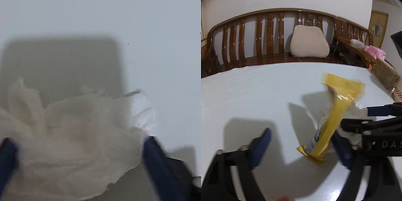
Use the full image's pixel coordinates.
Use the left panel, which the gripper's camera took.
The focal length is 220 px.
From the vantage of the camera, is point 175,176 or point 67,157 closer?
point 175,176

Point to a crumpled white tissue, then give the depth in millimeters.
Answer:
(67, 142), 125 millimeters

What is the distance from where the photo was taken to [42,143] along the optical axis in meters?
0.123

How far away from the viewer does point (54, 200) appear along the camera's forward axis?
0.115m

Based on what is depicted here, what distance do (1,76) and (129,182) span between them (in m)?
0.119

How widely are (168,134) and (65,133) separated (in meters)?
0.065

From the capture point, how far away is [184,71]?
0.487 ft

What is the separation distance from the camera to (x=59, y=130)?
0.423ft

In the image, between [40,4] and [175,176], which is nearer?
[175,176]

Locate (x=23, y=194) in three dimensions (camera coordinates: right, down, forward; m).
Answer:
(-0.045, 0.057, 0.114)

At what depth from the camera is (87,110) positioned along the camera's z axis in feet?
0.432

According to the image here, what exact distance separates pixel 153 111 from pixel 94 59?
0.182ft

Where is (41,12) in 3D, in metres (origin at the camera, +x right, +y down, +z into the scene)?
(-0.052, -0.077, 0.174)

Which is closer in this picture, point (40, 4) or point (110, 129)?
point (110, 129)

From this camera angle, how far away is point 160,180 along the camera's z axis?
0.092m

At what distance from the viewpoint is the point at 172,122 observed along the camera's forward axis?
0.136m

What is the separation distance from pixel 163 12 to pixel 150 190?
13.9 centimetres

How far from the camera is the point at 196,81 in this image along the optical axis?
0.477 feet
